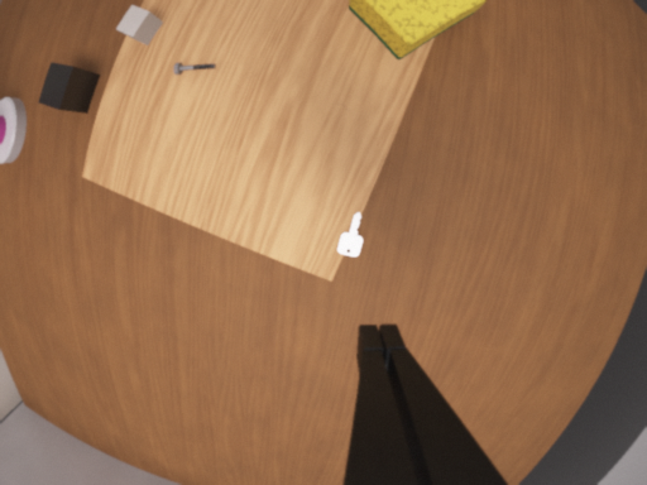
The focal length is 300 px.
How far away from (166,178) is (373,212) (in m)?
0.192

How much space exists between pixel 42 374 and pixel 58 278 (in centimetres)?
25.1

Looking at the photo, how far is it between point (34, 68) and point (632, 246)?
2.736 feet

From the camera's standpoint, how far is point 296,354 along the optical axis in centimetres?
29.5

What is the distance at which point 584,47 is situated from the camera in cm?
20.2

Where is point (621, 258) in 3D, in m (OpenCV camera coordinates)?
(0.403, 0.021, 0.266)

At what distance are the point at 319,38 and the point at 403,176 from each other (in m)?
0.142

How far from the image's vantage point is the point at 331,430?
325mm

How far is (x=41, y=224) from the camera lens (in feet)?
0.862

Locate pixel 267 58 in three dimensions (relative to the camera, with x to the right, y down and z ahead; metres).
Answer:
(-0.048, -0.158, 0.223)

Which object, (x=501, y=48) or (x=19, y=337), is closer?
(x=501, y=48)

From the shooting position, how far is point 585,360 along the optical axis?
1.005ft

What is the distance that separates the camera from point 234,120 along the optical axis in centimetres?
23.7

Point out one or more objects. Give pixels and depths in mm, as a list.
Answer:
- key (351, 239): 259 mm
- cube (68, 87): 188 mm
- bolt (191, 67): 216 mm
- block (139, 24): 186 mm

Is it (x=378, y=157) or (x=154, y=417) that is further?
(x=154, y=417)

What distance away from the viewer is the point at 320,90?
9.08 inches

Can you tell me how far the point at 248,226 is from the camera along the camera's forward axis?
0.855 ft
